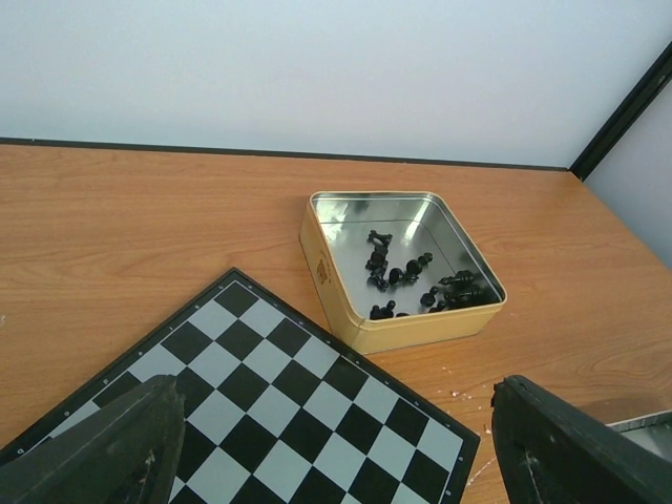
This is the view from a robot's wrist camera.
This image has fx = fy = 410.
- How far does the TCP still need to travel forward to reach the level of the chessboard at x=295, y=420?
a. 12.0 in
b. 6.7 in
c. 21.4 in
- b
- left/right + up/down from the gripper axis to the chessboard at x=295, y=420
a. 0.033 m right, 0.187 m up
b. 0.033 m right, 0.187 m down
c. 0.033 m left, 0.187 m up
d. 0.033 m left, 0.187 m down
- d
